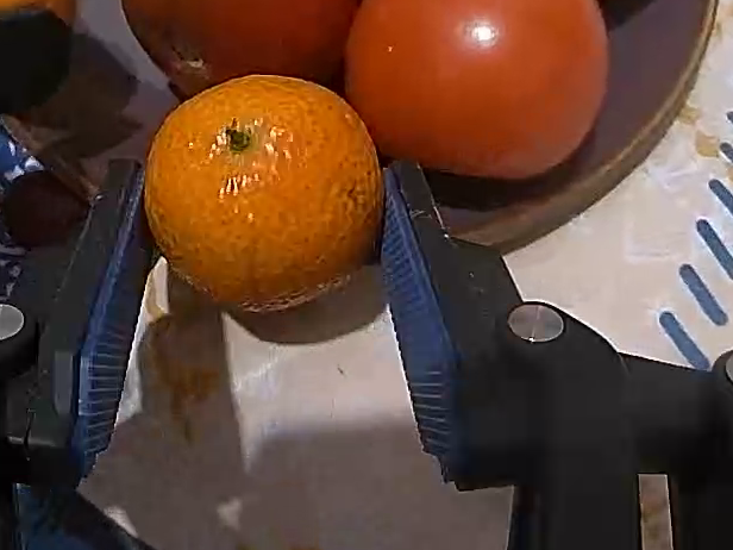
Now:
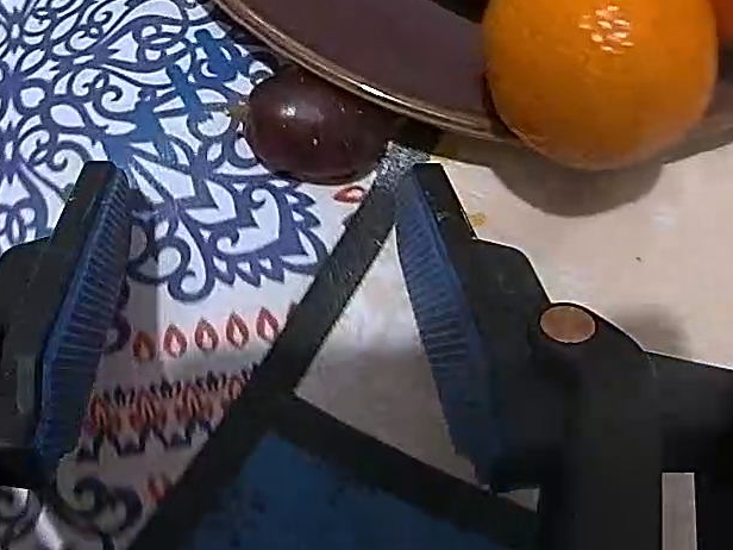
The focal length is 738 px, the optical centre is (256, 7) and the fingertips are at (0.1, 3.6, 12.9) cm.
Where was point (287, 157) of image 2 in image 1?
[42, 242]
